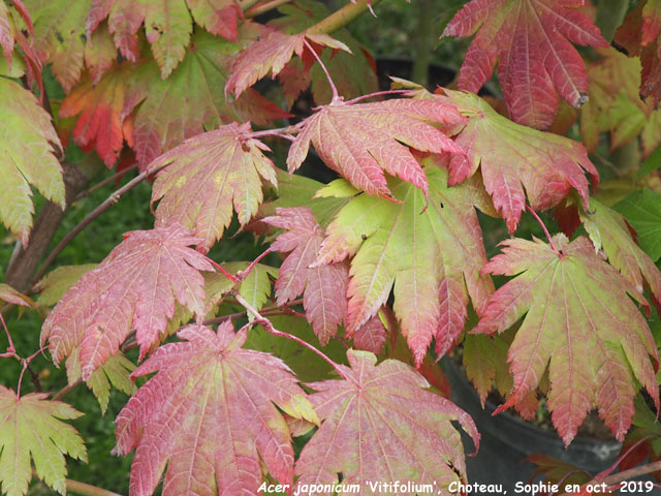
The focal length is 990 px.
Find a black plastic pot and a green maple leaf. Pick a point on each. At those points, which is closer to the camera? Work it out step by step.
Black plastic pot: pixel (517, 441), depth ≈ 82.0 cm
Green maple leaf: pixel (572, 332), depth ≈ 55.8 cm
Depths: 55.8 < 82.0
Closer: green maple leaf
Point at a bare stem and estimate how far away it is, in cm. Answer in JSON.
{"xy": [91, 218], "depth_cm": 68.3}
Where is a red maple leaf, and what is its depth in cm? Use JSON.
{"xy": [376, 141], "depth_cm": 55.3}
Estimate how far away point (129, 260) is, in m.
0.552
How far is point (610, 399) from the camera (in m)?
0.551
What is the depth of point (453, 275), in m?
0.562
